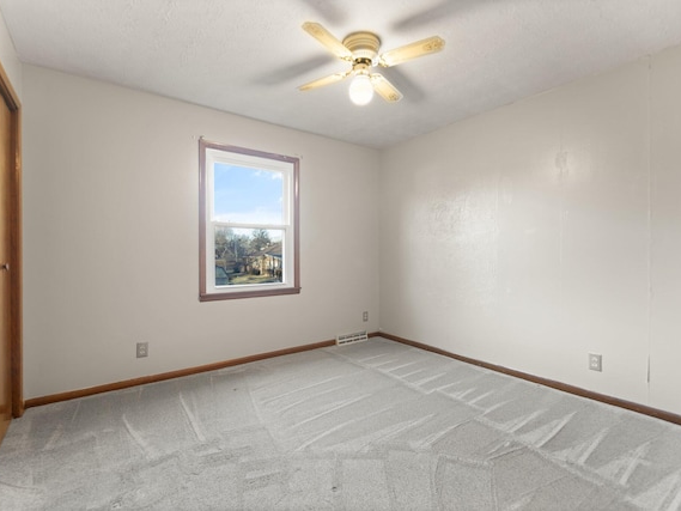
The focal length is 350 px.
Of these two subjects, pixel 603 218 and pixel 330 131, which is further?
pixel 330 131

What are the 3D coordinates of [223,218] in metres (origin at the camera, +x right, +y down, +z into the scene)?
(-1.14, -0.36, 3.46)

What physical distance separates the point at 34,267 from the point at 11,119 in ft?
3.28

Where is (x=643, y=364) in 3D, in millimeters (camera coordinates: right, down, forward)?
(2077, 747, 2338)

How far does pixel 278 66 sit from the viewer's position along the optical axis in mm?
2547

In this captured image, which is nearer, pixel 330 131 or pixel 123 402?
pixel 123 402

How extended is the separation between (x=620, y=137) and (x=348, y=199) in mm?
2635

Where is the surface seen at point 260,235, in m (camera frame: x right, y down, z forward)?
(-0.83, -0.21, 3.70)

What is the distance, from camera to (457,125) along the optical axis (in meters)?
3.56

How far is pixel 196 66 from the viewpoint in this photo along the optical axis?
2.56 meters

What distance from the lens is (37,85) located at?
258 centimetres

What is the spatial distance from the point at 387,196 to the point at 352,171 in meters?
0.54

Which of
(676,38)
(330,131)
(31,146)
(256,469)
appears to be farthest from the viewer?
(330,131)

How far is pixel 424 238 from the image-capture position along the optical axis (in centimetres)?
396

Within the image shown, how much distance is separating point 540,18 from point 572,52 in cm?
51

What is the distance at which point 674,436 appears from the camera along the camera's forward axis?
2022 millimetres

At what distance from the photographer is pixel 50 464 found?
1855 millimetres

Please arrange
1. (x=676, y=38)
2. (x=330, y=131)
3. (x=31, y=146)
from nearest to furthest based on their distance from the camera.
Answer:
(x=676, y=38)
(x=31, y=146)
(x=330, y=131)

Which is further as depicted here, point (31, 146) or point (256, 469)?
point (31, 146)

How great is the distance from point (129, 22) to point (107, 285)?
187 centimetres

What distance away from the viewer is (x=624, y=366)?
2.42 m

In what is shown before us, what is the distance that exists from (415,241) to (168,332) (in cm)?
270

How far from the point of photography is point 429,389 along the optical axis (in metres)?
2.80
